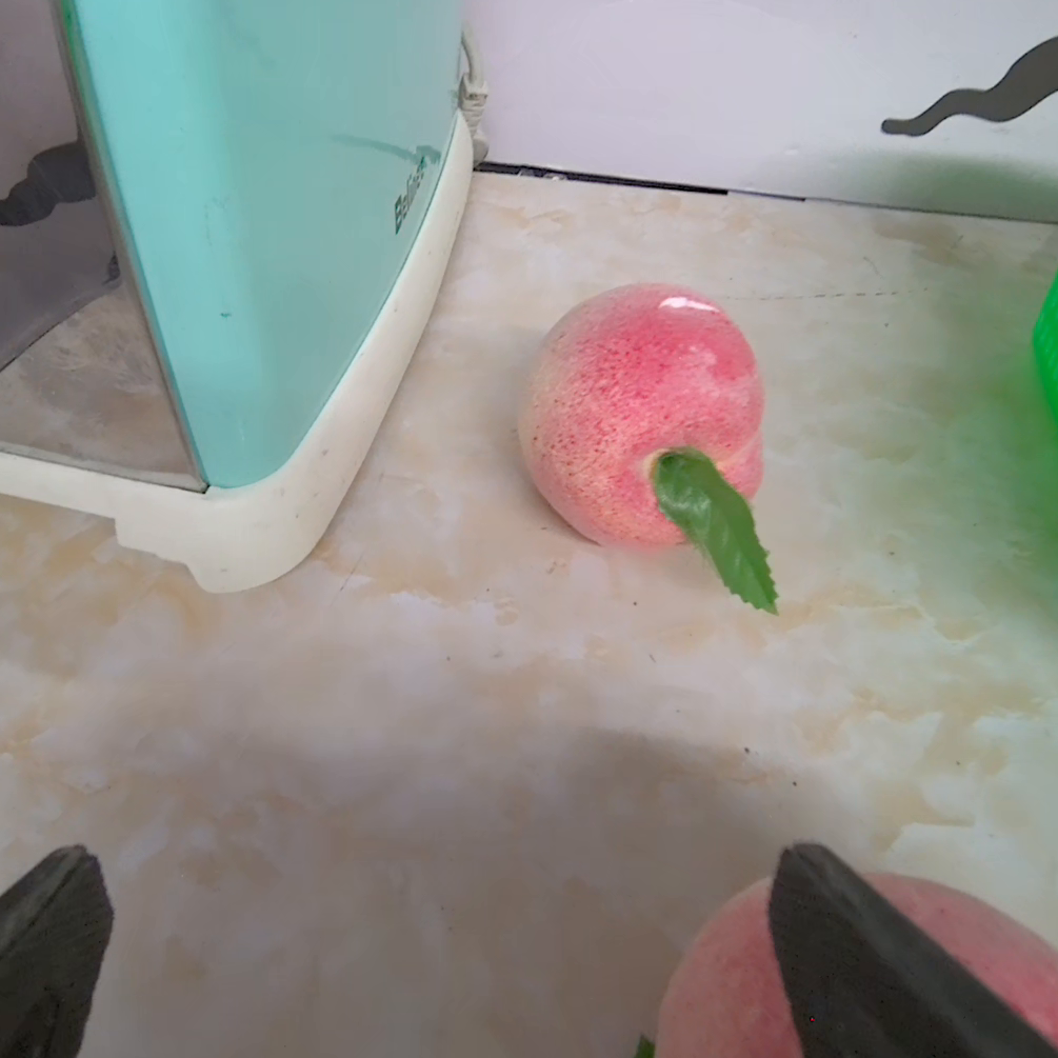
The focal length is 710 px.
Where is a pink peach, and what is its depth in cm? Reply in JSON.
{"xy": [642, 386], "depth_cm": 18.1}
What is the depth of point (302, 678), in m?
0.195
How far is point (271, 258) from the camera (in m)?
0.164
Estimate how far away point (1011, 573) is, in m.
0.221
